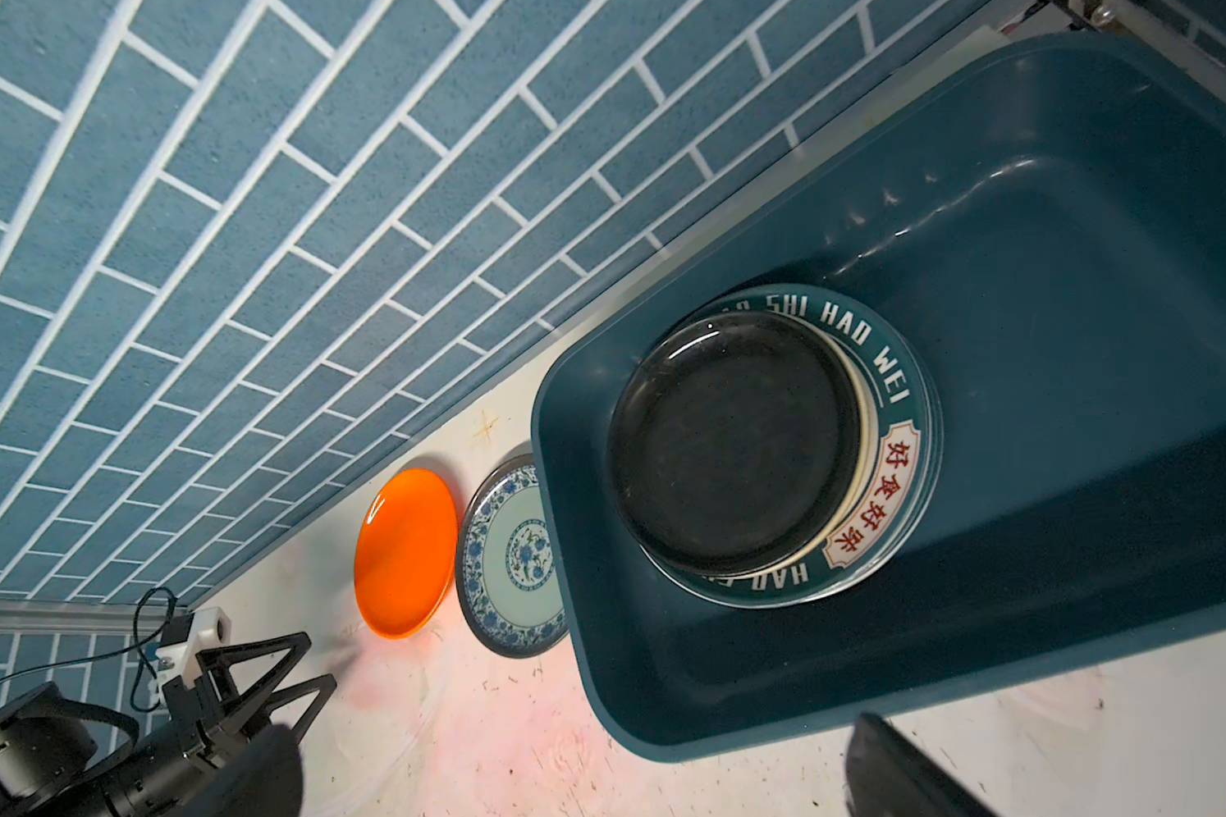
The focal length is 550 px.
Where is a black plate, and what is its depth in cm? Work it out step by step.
Location: (734, 423)
Opposite edges: (734, 312), (734, 574)
Span in the image = 574 − 312 = 262 px
Actual span ≈ 14.5 cm
Distance from the camera = focal length × actual span ÷ span in the image = 550 × 14.5 ÷ 262 = 30.4 cm
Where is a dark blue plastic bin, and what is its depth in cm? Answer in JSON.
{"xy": [1089, 239], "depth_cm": 28.8}
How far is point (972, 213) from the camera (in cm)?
32.3
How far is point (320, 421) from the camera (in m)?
0.578
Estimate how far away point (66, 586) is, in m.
0.736
